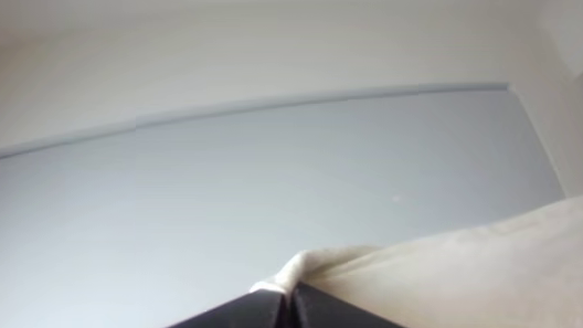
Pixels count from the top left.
Pick the nearer of the point at 484,45 and the point at 352,224. Answer in a sentence.
Between the point at 484,45 and the point at 352,224, the one more in the foreground is the point at 352,224.
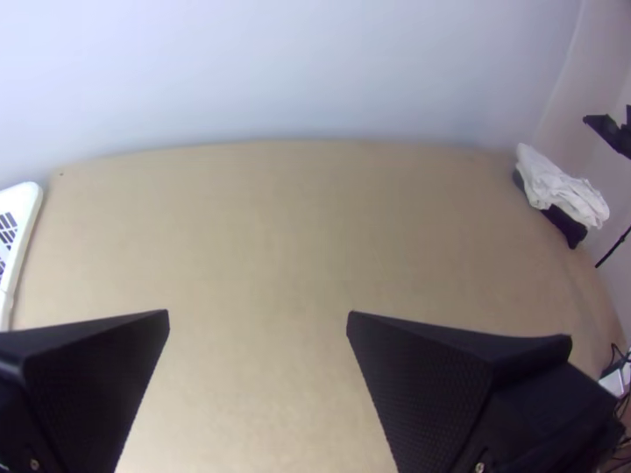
Pick the nearer of the point at 102,387 and the point at 73,67. Answer in a sentence.
Between the point at 102,387 and the point at 73,67, the one more in the foreground is the point at 102,387.
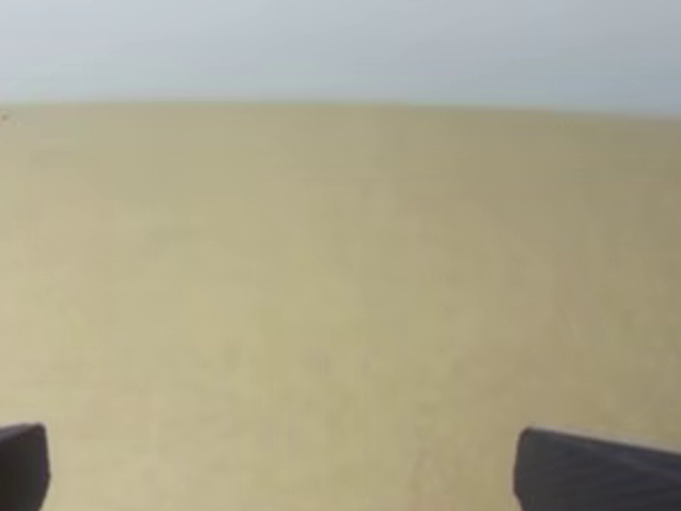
Pick the nearer of the point at 263,127 and the point at 534,286. Answer in a sentence.
Between the point at 263,127 and the point at 534,286, the one more in the foreground is the point at 534,286.
